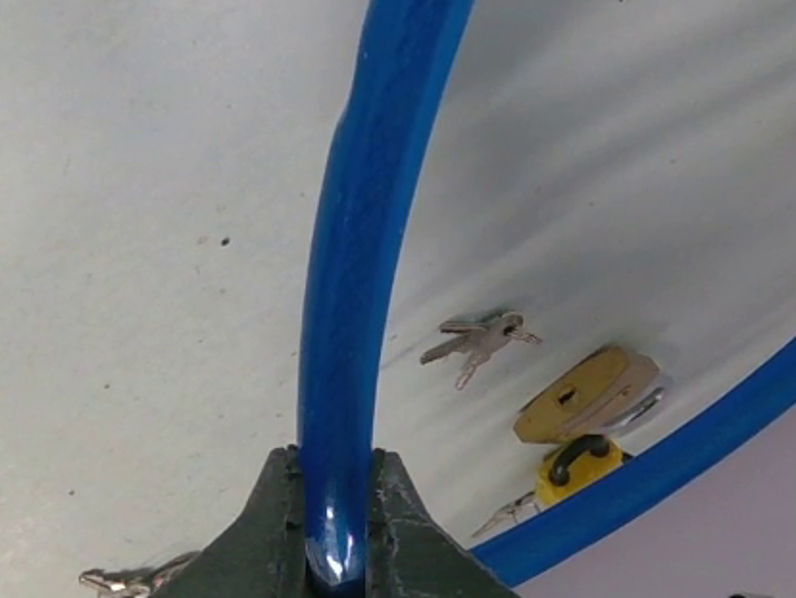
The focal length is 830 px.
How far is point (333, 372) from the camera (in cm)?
11.2
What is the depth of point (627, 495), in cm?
16.2
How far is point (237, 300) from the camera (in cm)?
18.2
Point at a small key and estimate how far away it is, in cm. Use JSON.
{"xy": [485, 333], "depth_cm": 25.9}
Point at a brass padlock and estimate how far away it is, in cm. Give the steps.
Pixel: (602, 395)
Endpoints: (531, 443), (652, 362)
Size in the image = √((652 − 531)² + (443 − 362)²) = 146 px
True size ≈ 6.2 cm
Depth = focal length × true size / size in the image = 830 × 6.2 / 146 = 35.2 cm
